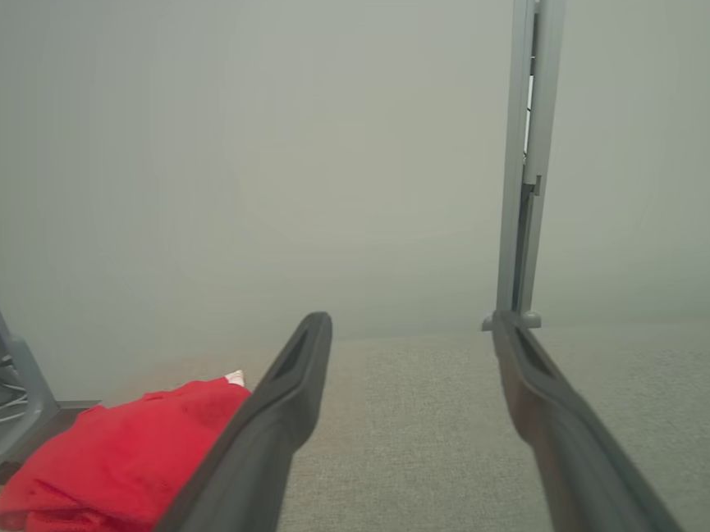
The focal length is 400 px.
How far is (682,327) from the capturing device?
42.9cm

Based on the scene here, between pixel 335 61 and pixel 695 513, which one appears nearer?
pixel 695 513

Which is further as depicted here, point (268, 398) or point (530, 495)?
point (530, 495)

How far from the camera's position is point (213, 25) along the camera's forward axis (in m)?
0.647

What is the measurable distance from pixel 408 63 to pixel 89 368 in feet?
2.876

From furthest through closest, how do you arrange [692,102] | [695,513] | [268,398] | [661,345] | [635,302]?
[635,302], [692,102], [661,345], [695,513], [268,398]

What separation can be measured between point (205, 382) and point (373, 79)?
0.493 meters

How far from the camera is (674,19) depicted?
1.810ft

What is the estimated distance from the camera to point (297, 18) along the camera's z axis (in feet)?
2.063

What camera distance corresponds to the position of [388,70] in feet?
2.079

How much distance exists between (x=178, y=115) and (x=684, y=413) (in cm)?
77.6

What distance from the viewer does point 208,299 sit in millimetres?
817

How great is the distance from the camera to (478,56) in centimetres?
60.8

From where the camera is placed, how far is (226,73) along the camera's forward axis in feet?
2.194

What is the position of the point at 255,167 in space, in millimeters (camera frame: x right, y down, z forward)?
(-162, -163, 713)

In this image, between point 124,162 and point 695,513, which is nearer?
point 695,513

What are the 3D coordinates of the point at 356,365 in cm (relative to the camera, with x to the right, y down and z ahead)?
(0.2, 10.6, 43.1)

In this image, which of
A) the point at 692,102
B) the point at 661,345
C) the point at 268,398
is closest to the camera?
the point at 268,398

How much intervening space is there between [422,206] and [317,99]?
237 millimetres

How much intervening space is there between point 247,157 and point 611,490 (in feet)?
2.368

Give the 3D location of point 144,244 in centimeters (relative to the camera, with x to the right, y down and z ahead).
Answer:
(-37.7, -3.7, 79.0)

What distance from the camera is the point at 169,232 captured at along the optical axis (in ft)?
2.544

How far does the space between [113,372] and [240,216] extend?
46.8cm
